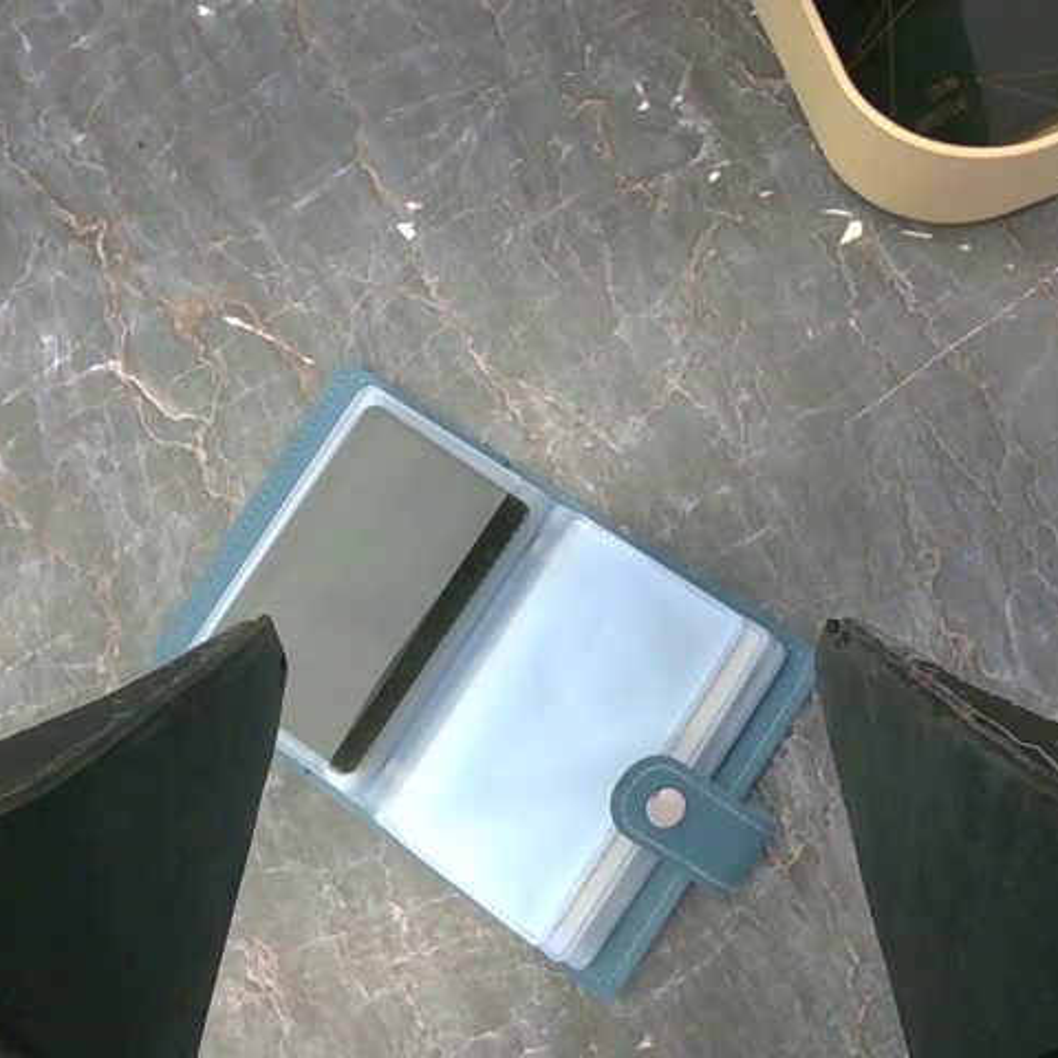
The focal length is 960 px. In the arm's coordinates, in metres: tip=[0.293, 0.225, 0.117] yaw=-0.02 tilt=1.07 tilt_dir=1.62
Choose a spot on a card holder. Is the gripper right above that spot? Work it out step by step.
Card holder: at (598, 671)
Spot straight below the gripper: (599, 665)
Gap right in the picture ≈ 0.000 m
Gap up in the picture ≈ -0.001 m
Picture right, in the arm's axes = (cos(yaw), sin(yaw)) = (cos(-0.02), sin(-0.02)) = (1.000, -0.020)
Picture up, in the arm's axes = (-sin(yaw), cos(yaw)) = (0.020, 1.000)
Move = gap right × picture right + gap up × picture up = 0.000 × (1.000, -0.020) + (-0.001) × (0.020, 1.000) = (0.000, -0.001) m
New position = tip + move = (0.293, 0.225) + (0.000, -0.001) = (0.293, 0.224) m
Length of the move = √(0.000² + (-0.001)²) = 0.001 m
Lined up (within 0.02 m)? 0.001 < 0.02, so yes
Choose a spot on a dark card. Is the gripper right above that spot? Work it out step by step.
Dark card: at (973, 67)
Spot straight below the gripper: (599, 665)
Gap right in the picture ≈ 0.100 m
Gap up in the picture ≈ 0.153 m
Picture right, in the arm's axes = (cos(yaw), sin(yaw)) = (cos(-0.02), sin(-0.02)) = (1.000, -0.020)
Picture up, in the arm's axes = (-sin(yaw), cos(yaw)) = (0.020, 1.000)
Move = gap right × picture right + gap up × picture up = 0.100 × (1.000, -0.020) + 0.153 × (0.020, 1.000) = (0.103, 0.151) m
New position = tip + move = (0.293, 0.225) + (0.103, 0.151) = (0.396, 0.376) m
Length of the move = √(0.103² + 0.151²) = 0.183 m
Lined up (within 0.02 m)? 0.183 ≥ 0.02, so no
